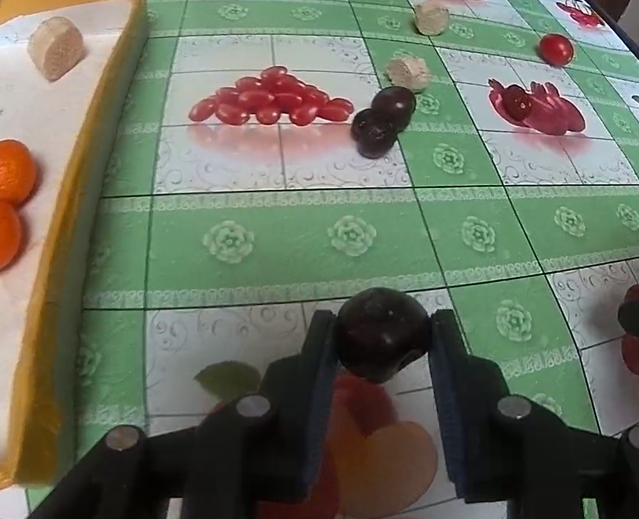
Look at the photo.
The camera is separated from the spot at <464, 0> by 361 mm.
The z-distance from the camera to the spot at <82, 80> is 235 mm.
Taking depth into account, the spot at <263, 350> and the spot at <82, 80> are 207 mm apart.
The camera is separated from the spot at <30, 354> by 111 mm.
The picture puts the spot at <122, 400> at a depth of 154 mm.
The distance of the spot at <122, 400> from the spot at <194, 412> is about 30 mm.
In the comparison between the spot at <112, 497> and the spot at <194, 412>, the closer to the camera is the spot at <112, 497>.
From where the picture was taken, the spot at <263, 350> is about 172 mm away.
